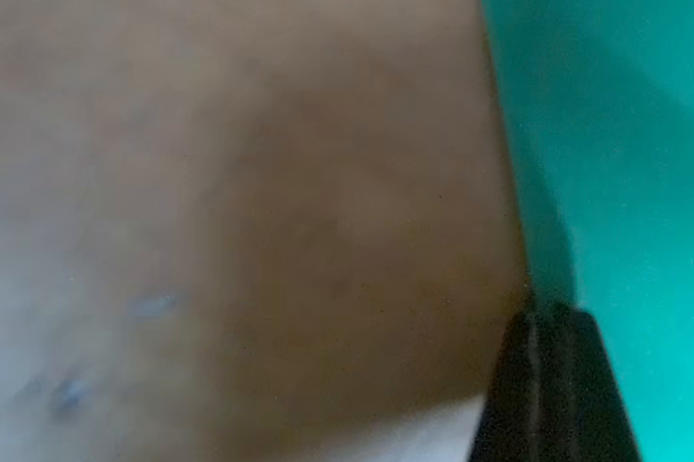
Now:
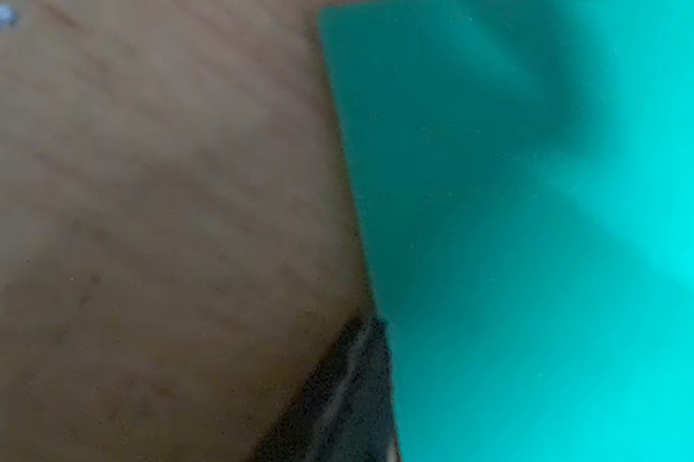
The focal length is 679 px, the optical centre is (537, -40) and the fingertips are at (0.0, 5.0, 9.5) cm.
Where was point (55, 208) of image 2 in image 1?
[231, 47]
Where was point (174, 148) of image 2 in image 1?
[336, 2]
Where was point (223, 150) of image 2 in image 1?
[381, 9]
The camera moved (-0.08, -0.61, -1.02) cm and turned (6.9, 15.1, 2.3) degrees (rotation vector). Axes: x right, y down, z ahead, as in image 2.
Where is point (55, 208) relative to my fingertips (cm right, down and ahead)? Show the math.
Match in image 1: (231, 47)
Lens distortion: small
With the camera's turn undone = (231, 47) rotated by (-6.9, -15.1, -2.3) degrees = (-26, 175)
Parallax in x = -26 - 55 = -81 px
Pixels from centre = -26 - 537 = -563 px
Depth = (focal length * move right - pixels from centre * move ahead) / parallax = (679 * (-0.08) - (-563) * (-1.02)) / (-81) = (-54.32 - 574.26) / (-81) = -628.58 / (-81) = 7.8 cm
Right of the camera = (x - centre x) * depth / focal length = (55 - 537) * 7.8 / 679 = -5.5 cm
Down from the camera = (y - centre y) * depth / focal length = (208 - (-40)) * 7.8 / 679 = 2.8 cm
Offset = (right, down, depth) - fingertips = (-5.5, 2.8, 7.8) - (0.0, 5.0, 9.5) = (-5.5, -2.2, -1.7) cm
Between the fingers? no
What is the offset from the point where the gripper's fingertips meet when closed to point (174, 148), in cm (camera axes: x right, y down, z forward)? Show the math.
Match in image 1: (336, 2)
Lens distortion: small
With the camera's turn undone = (336, 2) rotated by (-6.9, -15.1, -2.3) degrees = (118, 110)
Parallax in x = 118 - 174 = -56 px
Pixels from centre = 118 - 537 = -419 px
Depth = (focal length * move right - pixels from centre * move ahead) / parallax = (679 * (-0.08) - (-419) * (-1.02)) / (-56) = (-54.32 - 427.38) / (-56) = -481.7 / (-56) = 8.6 cm
Right of the camera ~ -4.6 cm
Down from the camera ~ 2.2 cm
Offset = (right, down, depth) - fingertips = (-4.6, 2.2, 8.6) - (0.0, 5.0, 9.5) = (-4.6, -2.8, -0.9) cm
Between the fingers? no
